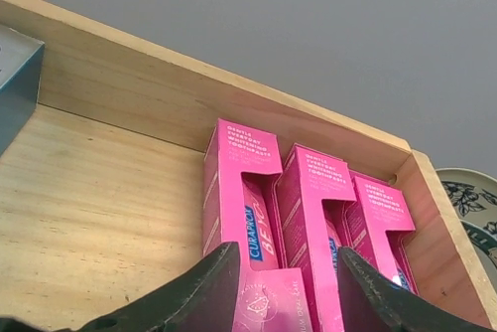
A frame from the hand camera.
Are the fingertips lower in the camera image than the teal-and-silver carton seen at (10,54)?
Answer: yes
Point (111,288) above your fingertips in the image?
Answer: no
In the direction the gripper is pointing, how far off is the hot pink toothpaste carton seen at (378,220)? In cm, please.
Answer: 5.3
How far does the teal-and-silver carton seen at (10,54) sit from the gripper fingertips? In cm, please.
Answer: 14.7
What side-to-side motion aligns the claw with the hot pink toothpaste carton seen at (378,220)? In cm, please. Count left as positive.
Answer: -5.1
